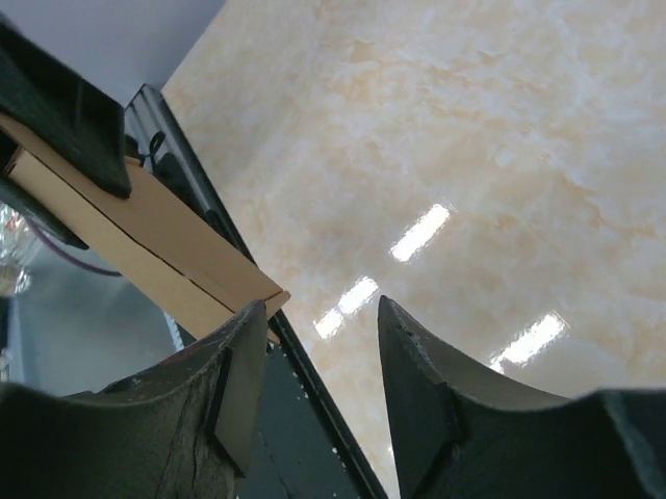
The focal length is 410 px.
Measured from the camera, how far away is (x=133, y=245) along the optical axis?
171 mm

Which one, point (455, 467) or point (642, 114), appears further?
point (642, 114)

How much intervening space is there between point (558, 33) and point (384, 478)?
15.21 inches

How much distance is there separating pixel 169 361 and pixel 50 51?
0.75 metres

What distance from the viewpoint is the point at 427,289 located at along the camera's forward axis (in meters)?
0.34

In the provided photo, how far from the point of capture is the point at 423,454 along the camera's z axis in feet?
0.26

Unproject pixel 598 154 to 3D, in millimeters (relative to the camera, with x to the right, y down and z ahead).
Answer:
(193, -71, 292)

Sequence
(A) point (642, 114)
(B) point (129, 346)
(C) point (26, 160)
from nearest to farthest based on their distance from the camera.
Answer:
(C) point (26, 160), (A) point (642, 114), (B) point (129, 346)

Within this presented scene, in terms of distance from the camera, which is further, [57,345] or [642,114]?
[57,345]

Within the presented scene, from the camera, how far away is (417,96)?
0.39 metres

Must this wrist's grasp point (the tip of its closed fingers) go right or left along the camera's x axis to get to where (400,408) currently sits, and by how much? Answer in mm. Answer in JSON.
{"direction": "right", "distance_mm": 21}

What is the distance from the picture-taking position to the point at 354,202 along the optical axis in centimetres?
40.3

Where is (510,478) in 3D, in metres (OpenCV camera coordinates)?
(0.022, 0.029, 0.051)

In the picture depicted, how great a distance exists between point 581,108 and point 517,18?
4.40 inches

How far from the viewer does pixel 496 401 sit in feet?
0.21

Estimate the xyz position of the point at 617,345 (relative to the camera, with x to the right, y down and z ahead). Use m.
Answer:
(0.182, 0.059, 0.258)

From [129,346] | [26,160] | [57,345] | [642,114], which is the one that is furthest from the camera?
[57,345]

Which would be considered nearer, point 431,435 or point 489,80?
point 431,435

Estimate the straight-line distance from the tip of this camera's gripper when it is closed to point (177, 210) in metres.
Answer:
0.12

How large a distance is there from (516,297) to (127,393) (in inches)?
11.28

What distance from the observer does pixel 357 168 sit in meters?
0.41

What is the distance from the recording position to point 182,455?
0.06 m

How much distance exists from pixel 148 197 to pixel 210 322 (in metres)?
0.08

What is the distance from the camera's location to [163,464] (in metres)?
0.06

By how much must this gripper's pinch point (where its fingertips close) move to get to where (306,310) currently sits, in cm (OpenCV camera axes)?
(-2.2, 3.6, 25.2)

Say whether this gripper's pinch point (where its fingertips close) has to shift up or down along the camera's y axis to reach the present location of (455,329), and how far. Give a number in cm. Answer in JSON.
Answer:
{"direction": "down", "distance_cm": 3.9}

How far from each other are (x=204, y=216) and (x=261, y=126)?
136 mm
